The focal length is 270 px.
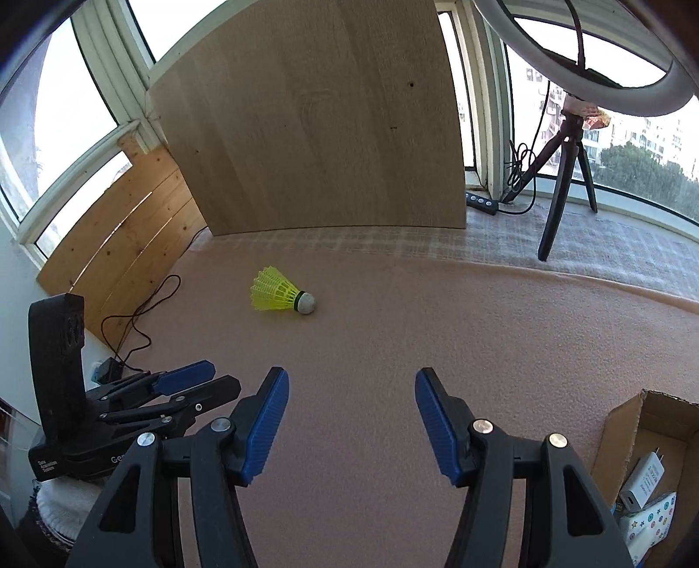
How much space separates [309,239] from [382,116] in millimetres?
236

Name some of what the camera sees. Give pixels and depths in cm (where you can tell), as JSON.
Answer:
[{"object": "open cardboard box", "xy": [629, 420]}, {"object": "white charger", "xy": [642, 481]}, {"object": "small patterned pack", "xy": [651, 520]}, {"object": "shuttlecock", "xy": [283, 296], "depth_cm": 33.0}, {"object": "small tripod", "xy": [564, 174], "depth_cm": 22.1}]

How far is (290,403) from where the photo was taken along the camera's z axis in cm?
27.4

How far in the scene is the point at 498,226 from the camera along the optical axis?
338 mm

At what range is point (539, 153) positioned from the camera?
0.26 meters

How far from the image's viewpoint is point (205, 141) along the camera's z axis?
0.38 m

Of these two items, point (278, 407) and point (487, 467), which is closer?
point (487, 467)

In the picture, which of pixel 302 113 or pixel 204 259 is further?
pixel 204 259

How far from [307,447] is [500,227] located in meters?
0.37

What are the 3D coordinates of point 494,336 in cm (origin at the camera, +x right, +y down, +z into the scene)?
(14.8, 3.4, 24.9)

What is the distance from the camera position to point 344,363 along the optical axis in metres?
0.28

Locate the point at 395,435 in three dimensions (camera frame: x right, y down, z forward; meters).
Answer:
(0.041, 0.120, 0.224)

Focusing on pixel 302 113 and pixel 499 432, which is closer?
pixel 499 432

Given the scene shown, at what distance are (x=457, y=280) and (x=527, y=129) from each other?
0.27 meters

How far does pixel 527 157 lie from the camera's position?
281 mm

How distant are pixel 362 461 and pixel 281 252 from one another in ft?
1.15

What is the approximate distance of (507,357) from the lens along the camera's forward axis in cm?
23.1

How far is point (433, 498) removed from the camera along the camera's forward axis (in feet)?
0.58
